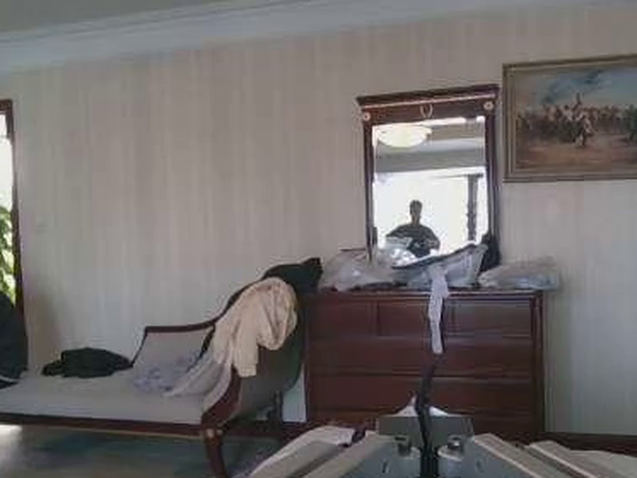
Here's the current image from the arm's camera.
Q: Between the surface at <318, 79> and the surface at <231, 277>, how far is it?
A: 1.3 meters
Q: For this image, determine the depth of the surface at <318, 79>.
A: 3.8 meters
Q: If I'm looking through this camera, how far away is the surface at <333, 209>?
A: 3.8 meters
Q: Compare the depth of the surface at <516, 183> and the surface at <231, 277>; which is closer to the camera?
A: the surface at <516, 183>
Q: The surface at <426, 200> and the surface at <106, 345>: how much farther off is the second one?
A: 0.8 meters
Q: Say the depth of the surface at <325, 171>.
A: 3.8 meters
